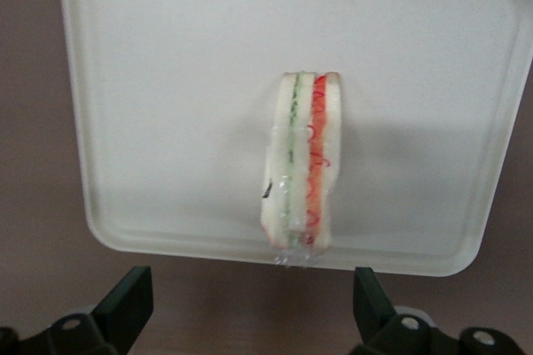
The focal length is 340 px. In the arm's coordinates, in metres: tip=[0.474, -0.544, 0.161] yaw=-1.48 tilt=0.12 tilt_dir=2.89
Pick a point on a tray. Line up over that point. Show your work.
Tray: at (183, 43)
Going straight down, the gripper lands at: (267, 206)
Gap right in the image ≈ -0.073 m
Gap up in the image ≈ 0.113 m
Image right, in the arm's axes = (cos(yaw), sin(yaw)) = (cos(-1.48), sin(-1.48)) = (0.091, -0.996)
Image up, in the arm's axes = (-sin(yaw), cos(yaw)) = (0.996, 0.091)
Move = gap right × image right + gap up × image up = -0.073 × (0.091, -0.996) + 0.113 × (0.996, 0.091) = (0.106, 0.083) m
Target = tip + move = (0.474, -0.544) + (0.106, 0.083) = (0.580, -0.461) m
Length of the move = √(0.106² + 0.083²) = 0.135 m
Lined up before moving (within 0.02 m)? 0.135 ≥ 0.02, so no
